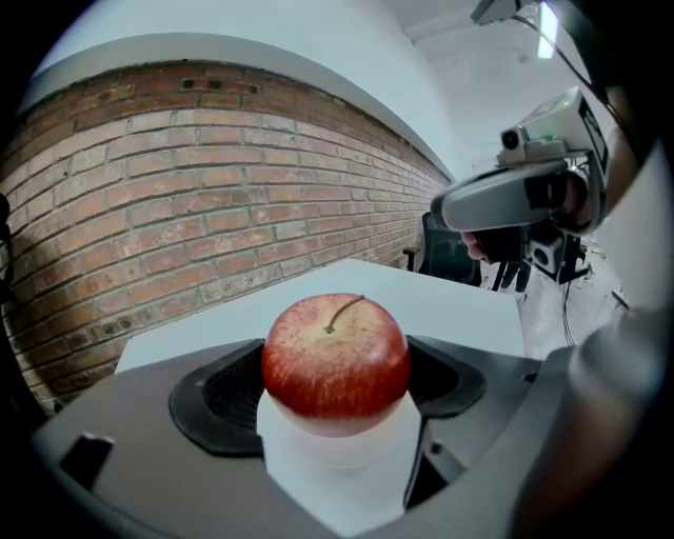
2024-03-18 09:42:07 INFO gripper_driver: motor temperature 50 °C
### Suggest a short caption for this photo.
Red apple in a gripper

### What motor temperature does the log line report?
The log reports a motor temperature of 50 °C.

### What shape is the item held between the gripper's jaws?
It is roughly round.

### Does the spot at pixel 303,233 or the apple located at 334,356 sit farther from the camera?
The spot at pixel 303,233

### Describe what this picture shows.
A gripper holds a red apple above a white table beside a brick wall, while a hand holds another gripper device on the right.

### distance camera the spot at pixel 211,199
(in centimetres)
About 30.8 centimeters

